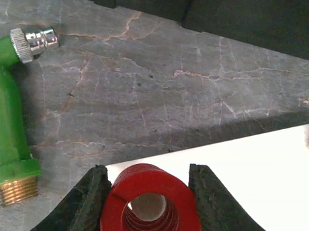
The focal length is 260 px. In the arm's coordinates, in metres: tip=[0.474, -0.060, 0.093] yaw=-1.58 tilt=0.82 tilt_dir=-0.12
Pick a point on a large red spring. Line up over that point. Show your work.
Large red spring: pixel (149, 218)
Where the gripper would land: (154, 191)
Error right in the picture: about -0.001 m
Error up in the picture: about -0.009 m
Picture right, in the arm's axes = (cos(yaw), sin(yaw)) = (cos(-1.58), sin(-1.58)) = (-0.009, -1.000)
Picture up, in the arm's axes = (-sin(yaw), cos(yaw)) = (1.000, -0.009)
Move = error right * picture right + error up * picture up = -0.001 * (-0.009, -1.000) + (-0.009) * (1.000, -0.009) = (-0.009, 0.001) m
Goal = tip + move = (0.474, -0.060) + (-0.009, 0.001) = (0.465, -0.059) m
Distance to move = sqrt((-0.009)^2 + 0.001^2) = 0.009 m
Lined up already (within 0.02 m)? 0.009 < 0.02, so yes
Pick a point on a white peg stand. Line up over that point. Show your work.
White peg stand: pixel (256, 191)
Where the gripper would land: (154, 191)
Error right in the picture: about 0.069 m
Error up in the picture: about 0.002 m
Picture right, in the arm's axes = (cos(yaw), sin(yaw)) = (cos(-1.58), sin(-1.58)) = (-0.009, -1.000)
Picture up, in the arm's axes = (-sin(yaw), cos(yaw)) = (1.000, -0.009)
Move = error right * picture right + error up * picture up = 0.069 * (-0.009, -1.000) + 0.002 * (1.000, -0.009) = (0.001, -0.069) m
Goal = tip + move = (0.474, -0.060) + (0.001, -0.069) = (0.475, -0.129) m
Distance to move = sqrt(0.001^2 + (-0.069)^2) = 0.069 m
Lined up already (within 0.02 m)? 0.069 >= 0.02, so no
